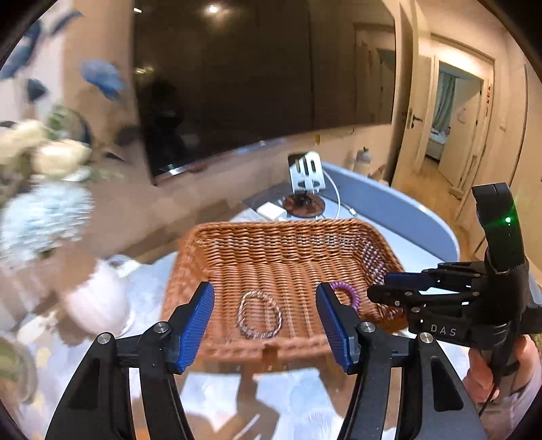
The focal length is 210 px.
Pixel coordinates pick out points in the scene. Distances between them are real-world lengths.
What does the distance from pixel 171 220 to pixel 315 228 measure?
0.256 metres

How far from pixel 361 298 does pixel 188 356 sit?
0.255 metres

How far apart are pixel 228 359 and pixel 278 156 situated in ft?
1.480

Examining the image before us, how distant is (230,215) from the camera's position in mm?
393

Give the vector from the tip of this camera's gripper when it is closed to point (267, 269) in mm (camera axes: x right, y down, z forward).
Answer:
(1, 21, 176)

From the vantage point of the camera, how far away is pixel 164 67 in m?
0.142

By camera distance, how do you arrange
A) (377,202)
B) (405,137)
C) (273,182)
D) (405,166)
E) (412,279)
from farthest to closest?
(405,166) > (405,137) > (273,182) > (377,202) > (412,279)

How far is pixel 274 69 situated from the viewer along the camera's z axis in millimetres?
230

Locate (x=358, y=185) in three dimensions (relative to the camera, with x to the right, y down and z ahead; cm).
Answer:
(19.9, -9.9, 41.4)

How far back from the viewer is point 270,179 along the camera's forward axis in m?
0.510

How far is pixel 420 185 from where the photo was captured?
91.21 inches

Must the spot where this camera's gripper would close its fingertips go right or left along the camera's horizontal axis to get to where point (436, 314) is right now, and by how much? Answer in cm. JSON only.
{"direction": "right", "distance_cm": 11.4}

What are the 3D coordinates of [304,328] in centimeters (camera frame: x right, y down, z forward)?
(4.5, 11.5, 22.8)

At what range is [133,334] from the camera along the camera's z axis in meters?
0.220

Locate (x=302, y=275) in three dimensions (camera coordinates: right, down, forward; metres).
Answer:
(0.051, 0.064, 0.294)

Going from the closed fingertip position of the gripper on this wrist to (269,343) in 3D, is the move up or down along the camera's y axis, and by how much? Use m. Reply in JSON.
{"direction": "down", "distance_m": 0.064}

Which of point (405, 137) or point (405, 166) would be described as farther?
point (405, 166)

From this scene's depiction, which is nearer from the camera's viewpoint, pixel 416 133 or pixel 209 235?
pixel 209 235

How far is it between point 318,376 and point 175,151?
300 mm

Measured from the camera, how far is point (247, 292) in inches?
10.46

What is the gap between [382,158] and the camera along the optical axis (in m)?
1.194

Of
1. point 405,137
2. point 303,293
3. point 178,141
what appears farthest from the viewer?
point 405,137

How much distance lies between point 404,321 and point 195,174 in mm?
389

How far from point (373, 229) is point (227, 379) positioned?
0.289 metres

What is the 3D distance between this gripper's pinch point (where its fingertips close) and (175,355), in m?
0.078

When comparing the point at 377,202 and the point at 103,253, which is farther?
the point at 377,202

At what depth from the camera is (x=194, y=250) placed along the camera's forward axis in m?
0.279
